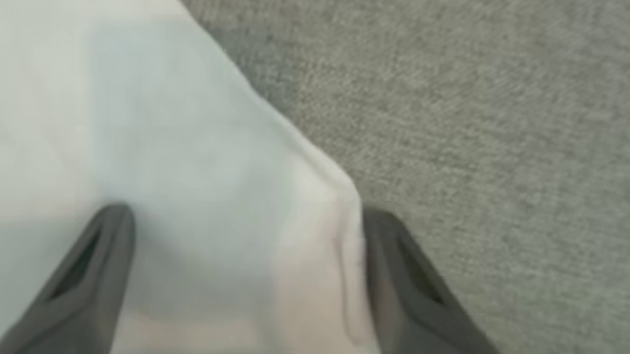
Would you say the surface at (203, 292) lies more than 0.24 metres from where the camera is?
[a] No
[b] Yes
a
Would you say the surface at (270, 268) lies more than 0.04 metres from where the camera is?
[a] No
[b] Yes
b
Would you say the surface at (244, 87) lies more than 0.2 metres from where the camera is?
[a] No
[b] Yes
a
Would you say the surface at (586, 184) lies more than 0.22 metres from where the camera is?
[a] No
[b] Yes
a
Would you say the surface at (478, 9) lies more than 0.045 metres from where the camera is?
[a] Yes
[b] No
a
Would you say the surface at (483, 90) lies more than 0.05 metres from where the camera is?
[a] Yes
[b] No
a
